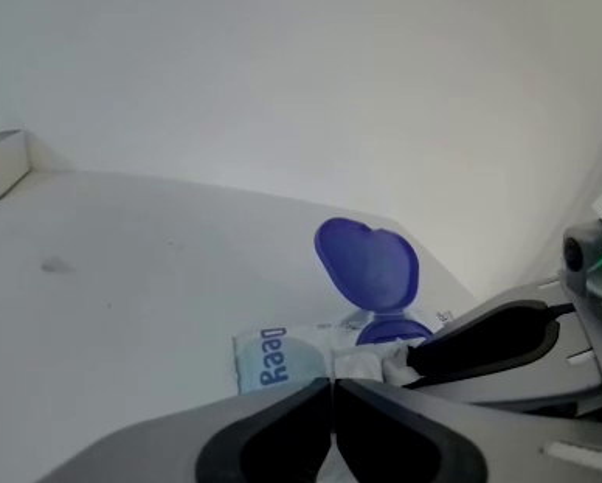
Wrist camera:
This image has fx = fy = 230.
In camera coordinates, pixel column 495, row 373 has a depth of 73 mm.
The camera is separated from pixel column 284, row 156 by 393 mm.
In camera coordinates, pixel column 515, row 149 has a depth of 486 mm.
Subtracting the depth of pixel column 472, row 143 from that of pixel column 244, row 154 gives -76 mm.
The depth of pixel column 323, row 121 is 375 mm.
